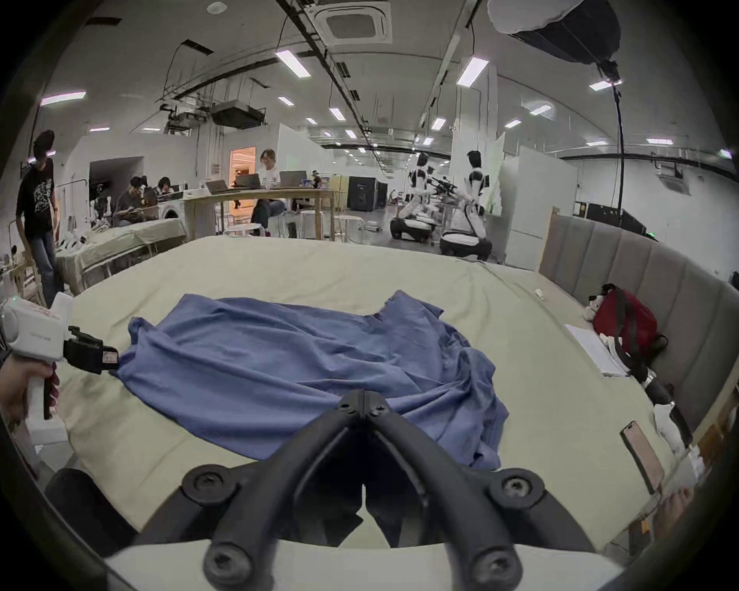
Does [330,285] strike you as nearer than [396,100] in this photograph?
Yes

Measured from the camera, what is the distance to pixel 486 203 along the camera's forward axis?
9.587 ft

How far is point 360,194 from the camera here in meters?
7.479

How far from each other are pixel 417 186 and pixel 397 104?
19.813 feet

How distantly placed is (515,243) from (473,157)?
1.313m

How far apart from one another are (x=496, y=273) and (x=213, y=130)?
28.604 ft

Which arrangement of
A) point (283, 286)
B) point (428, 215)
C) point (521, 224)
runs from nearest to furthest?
point (283, 286), point (521, 224), point (428, 215)

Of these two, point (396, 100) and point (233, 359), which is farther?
point (396, 100)

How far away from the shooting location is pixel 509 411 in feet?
0.841

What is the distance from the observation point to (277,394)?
0.247m

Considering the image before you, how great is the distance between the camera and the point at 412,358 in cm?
33.7

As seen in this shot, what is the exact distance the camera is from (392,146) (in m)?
7.097

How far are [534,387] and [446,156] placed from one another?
8609mm

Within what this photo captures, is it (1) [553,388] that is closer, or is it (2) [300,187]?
(1) [553,388]

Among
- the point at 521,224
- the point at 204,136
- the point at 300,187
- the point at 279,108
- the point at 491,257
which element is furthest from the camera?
the point at 279,108

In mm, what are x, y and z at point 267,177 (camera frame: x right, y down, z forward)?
(-1210, -1412, 2237)

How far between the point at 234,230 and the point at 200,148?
7.126 m

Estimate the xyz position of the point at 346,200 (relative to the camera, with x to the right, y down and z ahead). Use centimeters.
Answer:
(-83.7, -346.2, 762.2)

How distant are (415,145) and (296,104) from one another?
4.643m

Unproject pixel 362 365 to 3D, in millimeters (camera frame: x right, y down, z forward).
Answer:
(-9, 95, 292)

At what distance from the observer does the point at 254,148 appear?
559.1 cm

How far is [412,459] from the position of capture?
6.3 cm

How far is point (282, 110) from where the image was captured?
18.829ft
